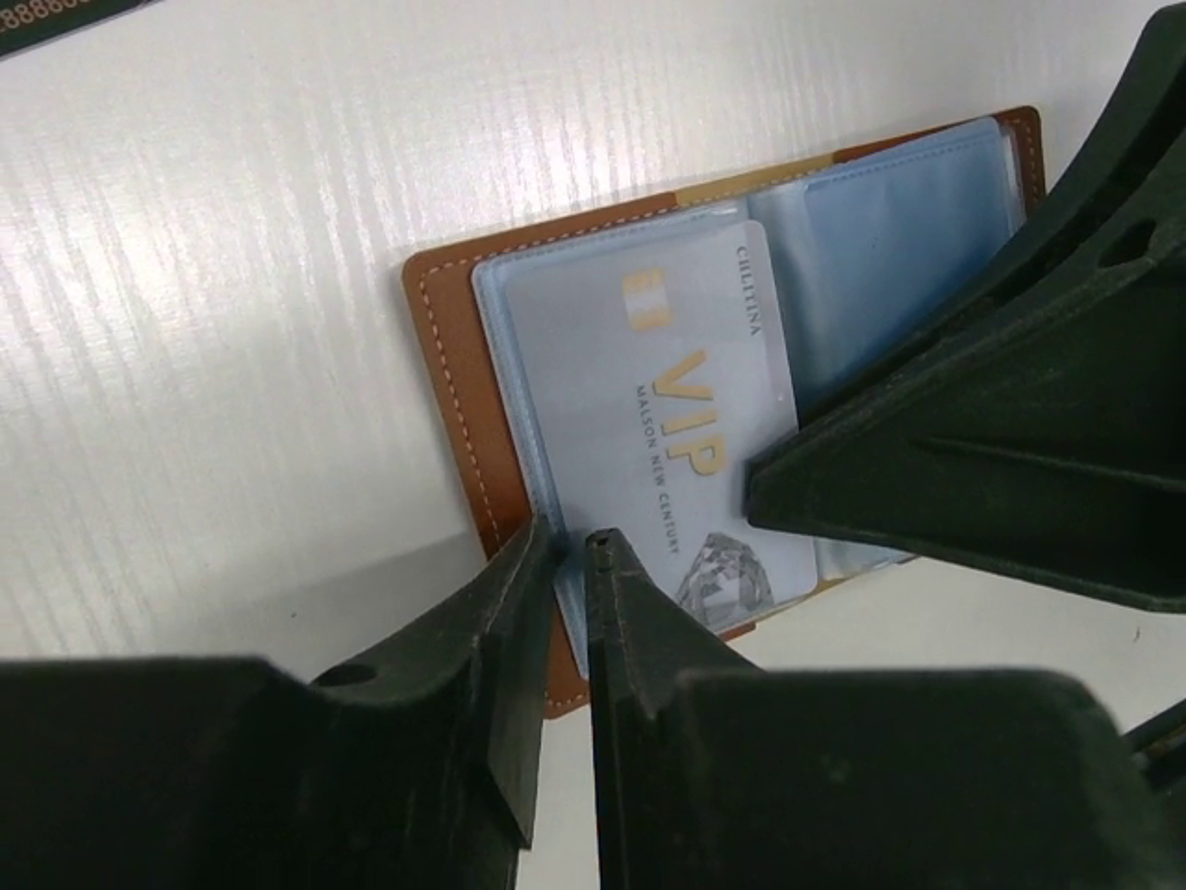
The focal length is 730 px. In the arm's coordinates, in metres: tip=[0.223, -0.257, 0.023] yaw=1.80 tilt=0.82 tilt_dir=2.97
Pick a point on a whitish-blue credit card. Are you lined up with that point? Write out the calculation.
Whitish-blue credit card: at (649, 371)
Spot straight below the gripper: (560, 541)
Gap right in the image ≈ 0.015 m
Gap up in the image ≈ 0.035 m
Image right, in the arm's axes = (cos(yaw), sin(yaw)) = (cos(1.80), sin(1.80)) = (-0.227, 0.974)
Image up, in the arm's axes = (-sin(yaw), cos(yaw)) = (-0.974, -0.227)
Move = gap right × image right + gap up × image up = 0.015 × (-0.227, 0.974) + 0.035 × (-0.974, -0.227) = (-0.037, 0.007) m
Target = tip + move = (0.223, -0.257) + (-0.037, 0.007) = (0.186, -0.250) m
Distance to move = √((-0.037)² + 0.007²) = 0.038 m
Lined up (within 0.02 m)? 0.038 ≥ 0.02, so no
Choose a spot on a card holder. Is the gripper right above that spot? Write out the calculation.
Card holder: at (438, 277)
Spot straight below the gripper: (560, 541)
Gap right in the image ≈ -0.023 m
Gap up in the image ≈ 0.054 m
Image right, in the arm's axes = (cos(yaw), sin(yaw)) = (cos(1.80), sin(1.80)) = (-0.227, 0.974)
Image up, in the arm's axes = (-sin(yaw), cos(yaw)) = (-0.974, -0.227)
Move = gap right × image right + gap up × image up = -0.023 × (-0.227, 0.974) + 0.054 × (-0.974, -0.227) = (-0.047, -0.035) m
Target = tip + move = (0.223, -0.257) + (-0.047, -0.035) = (0.176, -0.292) m
Distance to move = √((-0.047)² + (-0.035)²) = 0.059 m
Lined up (within 0.02 m)? 0.059 ≥ 0.02, so no
